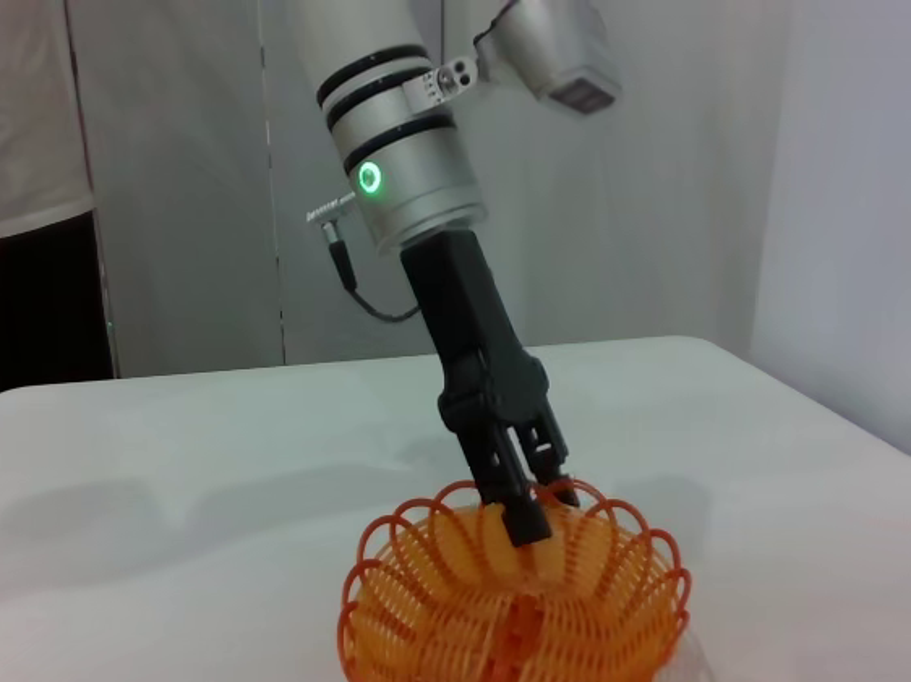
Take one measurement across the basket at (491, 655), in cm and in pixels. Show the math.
True size ~ 14.4 cm
Edges: (337, 627), (684, 627)
Size in the image = 684 - 337 = 347 px
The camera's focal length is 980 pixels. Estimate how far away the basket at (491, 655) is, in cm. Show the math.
Distance = focal length * true size / size in the image = 980 * 14.4 / 347 = 40.7 cm
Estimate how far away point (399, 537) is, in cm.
49.2
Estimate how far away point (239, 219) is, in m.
2.02
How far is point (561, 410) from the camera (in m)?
0.72
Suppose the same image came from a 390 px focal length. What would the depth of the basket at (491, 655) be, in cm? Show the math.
Distance = focal length * true size / size in the image = 390 * 14.4 / 347 = 16.2 cm
